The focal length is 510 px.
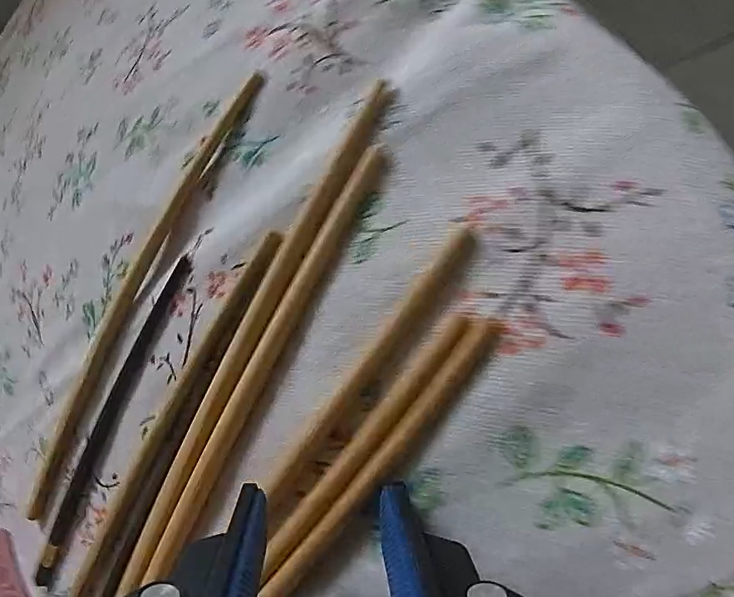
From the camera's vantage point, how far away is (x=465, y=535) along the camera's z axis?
0.11 meters

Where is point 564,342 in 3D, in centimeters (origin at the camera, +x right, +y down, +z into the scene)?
(4.4, 0.9, 10.8)

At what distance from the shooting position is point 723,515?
0.08 meters

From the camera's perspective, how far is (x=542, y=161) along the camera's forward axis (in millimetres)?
117

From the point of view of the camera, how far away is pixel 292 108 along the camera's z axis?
0.16 meters

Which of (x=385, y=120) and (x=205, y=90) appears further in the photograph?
(x=205, y=90)

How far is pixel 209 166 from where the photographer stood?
0.580 ft

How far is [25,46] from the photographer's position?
12.03 inches

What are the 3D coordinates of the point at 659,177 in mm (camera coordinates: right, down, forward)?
(67, -30, 103)

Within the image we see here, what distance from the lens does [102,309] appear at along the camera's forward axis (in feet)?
0.65

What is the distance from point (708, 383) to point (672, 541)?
0.113ft

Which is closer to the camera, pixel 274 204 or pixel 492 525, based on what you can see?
pixel 492 525

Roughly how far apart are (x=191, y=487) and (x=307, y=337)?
64mm

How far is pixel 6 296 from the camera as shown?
0.825 ft

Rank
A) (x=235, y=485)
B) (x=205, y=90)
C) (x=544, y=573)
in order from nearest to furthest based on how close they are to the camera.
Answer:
(x=544, y=573), (x=235, y=485), (x=205, y=90)

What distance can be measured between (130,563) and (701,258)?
0.682ft

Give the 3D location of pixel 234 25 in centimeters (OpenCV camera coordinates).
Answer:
(-5.1, -11.4, 18.4)

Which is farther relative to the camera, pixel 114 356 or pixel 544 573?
pixel 114 356

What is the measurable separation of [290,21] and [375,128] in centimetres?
6.6

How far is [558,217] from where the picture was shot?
0.11 metres

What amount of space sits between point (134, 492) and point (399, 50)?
0.590ft

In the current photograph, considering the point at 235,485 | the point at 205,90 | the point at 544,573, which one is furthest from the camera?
the point at 205,90

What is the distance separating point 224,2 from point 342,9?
0.226 ft
